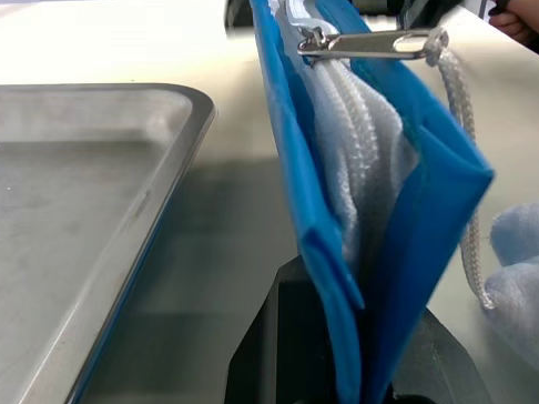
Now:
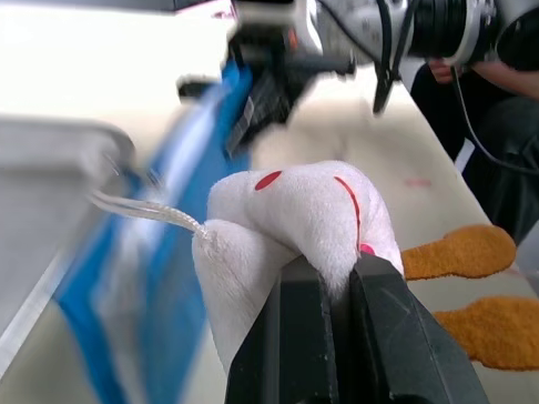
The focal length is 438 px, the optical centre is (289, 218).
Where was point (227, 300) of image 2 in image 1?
moved
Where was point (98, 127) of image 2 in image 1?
[163, 85]
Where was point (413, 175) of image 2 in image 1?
out of view
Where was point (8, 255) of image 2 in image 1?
[70, 244]
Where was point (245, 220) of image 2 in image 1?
moved
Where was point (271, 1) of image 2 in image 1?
out of view
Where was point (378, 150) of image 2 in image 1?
[508, 95]
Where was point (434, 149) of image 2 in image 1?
out of view
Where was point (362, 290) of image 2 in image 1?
on the gripper
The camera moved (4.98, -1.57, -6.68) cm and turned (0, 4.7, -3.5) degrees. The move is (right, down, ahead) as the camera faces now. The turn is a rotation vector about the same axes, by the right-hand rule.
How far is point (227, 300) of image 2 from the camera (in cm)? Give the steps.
Match in image 1: it moved, so can't triangulate
Depth by eye ≈ 9.1 cm
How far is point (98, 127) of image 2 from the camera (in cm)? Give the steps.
Match in image 1: (163, 85)
Lens distortion: small
With the camera's turn undone = (163, 85) rotated by (0, -4.7, 3.5) degrees = (132, 73)
Shift in y = 73 - 127 = -54 px
Pixels from centre = 73 - 218 = -145 px
Depth = (focal length × move down - pixels from centre × move ahead) / shift = (438 × (-1.57) - (-145) × (-6.68)) / (-54) = (-687.66 - 968.6) / (-54) = -1656.26 / (-54) = 30.7 cm
